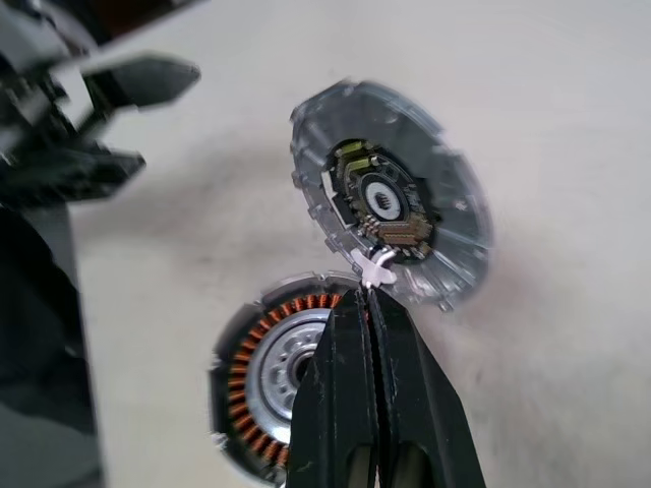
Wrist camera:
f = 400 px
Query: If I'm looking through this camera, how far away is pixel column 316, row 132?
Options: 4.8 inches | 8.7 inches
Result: 4.8 inches
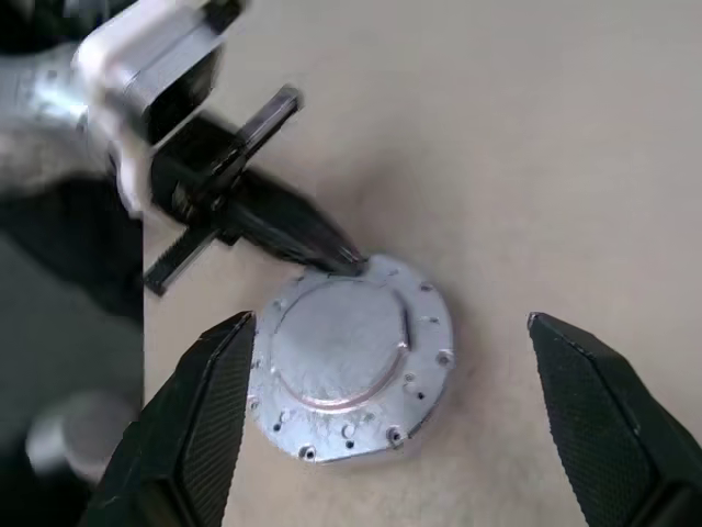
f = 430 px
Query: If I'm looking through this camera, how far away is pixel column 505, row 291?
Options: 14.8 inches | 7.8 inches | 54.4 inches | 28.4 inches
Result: 7.8 inches
